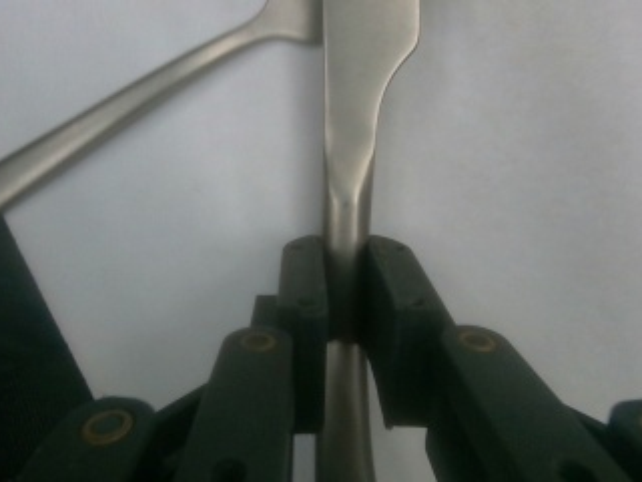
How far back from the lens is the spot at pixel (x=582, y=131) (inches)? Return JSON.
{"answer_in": 4.8}
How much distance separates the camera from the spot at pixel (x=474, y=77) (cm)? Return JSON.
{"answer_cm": 11.7}
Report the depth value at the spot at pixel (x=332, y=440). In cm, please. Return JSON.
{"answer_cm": 8.8}
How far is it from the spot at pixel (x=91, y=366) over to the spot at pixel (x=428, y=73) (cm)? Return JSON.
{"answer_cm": 11.8}
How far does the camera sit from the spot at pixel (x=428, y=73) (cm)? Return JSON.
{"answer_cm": 11.6}
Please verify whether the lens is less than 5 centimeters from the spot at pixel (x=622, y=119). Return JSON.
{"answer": false}
